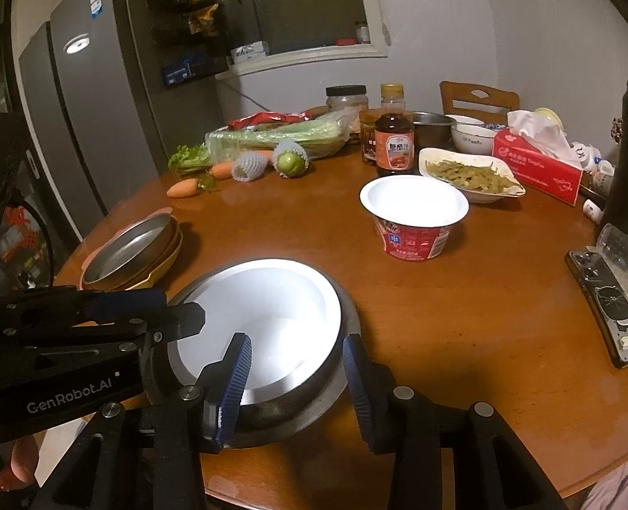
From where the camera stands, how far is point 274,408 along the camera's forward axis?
115mm

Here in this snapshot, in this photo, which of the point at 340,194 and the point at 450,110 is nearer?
the point at 340,194

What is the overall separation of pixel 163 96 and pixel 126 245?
911 mm

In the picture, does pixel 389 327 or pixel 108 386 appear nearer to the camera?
pixel 108 386

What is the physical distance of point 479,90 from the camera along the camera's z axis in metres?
0.91

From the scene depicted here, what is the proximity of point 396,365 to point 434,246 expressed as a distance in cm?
11.9

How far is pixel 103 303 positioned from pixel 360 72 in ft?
4.77

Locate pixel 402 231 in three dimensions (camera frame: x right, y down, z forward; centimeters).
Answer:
(7.7, -2.1, 23.0)

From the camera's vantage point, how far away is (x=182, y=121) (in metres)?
1.02

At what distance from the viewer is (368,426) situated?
6.9 cm

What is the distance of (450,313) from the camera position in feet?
0.66

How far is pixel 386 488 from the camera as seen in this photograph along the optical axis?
10.9 cm

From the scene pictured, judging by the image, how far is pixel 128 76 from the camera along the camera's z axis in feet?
2.15

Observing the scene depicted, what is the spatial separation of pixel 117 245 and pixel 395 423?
0.39 m

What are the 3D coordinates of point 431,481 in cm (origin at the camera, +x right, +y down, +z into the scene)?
(2.7, 5.0, 4.1)

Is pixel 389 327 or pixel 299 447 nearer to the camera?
pixel 299 447

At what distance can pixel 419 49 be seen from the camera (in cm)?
100.6
